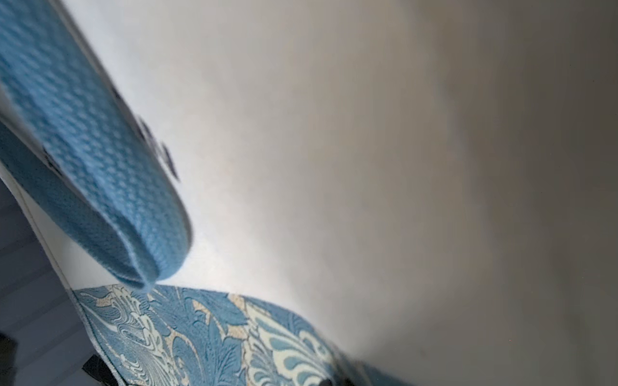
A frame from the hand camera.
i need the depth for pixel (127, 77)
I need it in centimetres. 6.9 centimetres
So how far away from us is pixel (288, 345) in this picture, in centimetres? 9.4 centimetres
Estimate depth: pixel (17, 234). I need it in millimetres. 616 millimetres
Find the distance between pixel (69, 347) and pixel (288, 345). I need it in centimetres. 72.1 centimetres
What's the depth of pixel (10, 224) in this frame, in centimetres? 61.3 centimetres
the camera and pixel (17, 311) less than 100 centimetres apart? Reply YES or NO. YES
